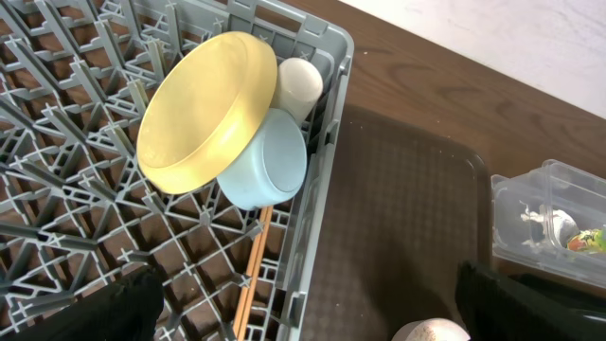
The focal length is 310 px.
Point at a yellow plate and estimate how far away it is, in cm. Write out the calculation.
Pixel: (209, 104)
Opposite edges: (152, 181), (261, 40)
Apparent span = sqrt((261 - 152)**2 + (181 - 40)**2) = 178 px
Actual span ~ 16.4 cm
Distance from the camera = focal length * actual span / apparent span = 310 * 16.4 / 178 = 28.6 cm
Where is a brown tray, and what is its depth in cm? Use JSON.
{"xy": [407, 223], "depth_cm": 45.5}
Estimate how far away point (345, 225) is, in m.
0.423
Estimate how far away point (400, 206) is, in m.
0.460
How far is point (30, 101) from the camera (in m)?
0.350
